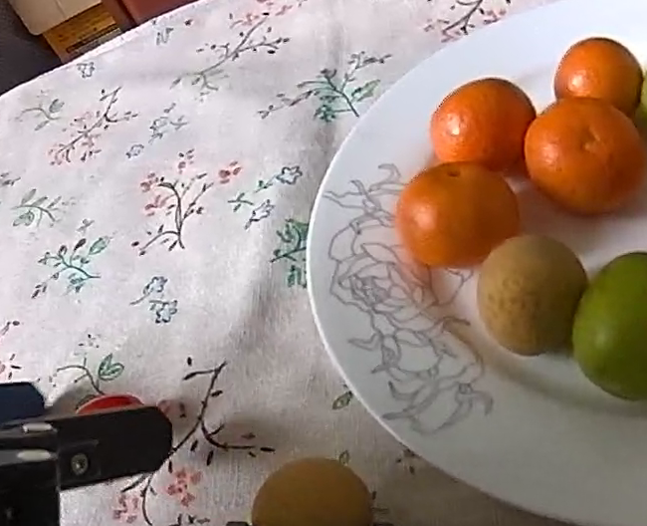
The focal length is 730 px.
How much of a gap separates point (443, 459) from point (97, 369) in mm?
140

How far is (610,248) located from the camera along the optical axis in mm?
196

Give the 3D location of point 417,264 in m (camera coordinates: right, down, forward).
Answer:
(0.027, 0.000, 0.214)

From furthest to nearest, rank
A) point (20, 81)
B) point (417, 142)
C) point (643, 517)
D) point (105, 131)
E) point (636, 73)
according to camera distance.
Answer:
point (20, 81), point (105, 131), point (417, 142), point (636, 73), point (643, 517)

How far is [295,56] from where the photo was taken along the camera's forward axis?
33.7cm

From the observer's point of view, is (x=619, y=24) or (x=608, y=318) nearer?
(x=608, y=318)

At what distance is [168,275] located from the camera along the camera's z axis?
0.879ft

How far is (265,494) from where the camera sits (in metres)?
0.139

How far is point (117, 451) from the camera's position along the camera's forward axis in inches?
6.76

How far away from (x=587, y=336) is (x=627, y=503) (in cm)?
3.8

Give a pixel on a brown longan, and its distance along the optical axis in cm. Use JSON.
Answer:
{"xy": [314, 522], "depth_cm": 13.4}

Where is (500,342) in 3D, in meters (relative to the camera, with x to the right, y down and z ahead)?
(0.043, 0.019, 0.178)

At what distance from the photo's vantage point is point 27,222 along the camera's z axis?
339mm

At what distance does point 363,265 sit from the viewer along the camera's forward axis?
0.215 metres

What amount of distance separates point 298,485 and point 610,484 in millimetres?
67

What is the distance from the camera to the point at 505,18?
0.886 feet

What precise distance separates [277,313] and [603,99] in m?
0.121

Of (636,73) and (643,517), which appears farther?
(636,73)
